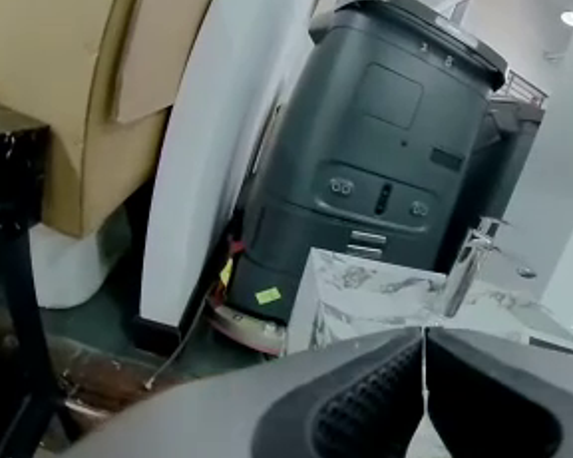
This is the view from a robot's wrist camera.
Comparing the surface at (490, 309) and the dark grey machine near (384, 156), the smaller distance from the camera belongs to the surface at (490, 309).
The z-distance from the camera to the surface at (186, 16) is 479 millimetres.
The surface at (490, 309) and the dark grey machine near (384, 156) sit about 433 millimetres from each other.
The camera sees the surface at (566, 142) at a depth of 484 millimetres.
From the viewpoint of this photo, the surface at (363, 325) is 375 millimetres away.
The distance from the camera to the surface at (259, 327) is 869 millimetres.
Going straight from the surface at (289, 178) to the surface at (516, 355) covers 708 millimetres.
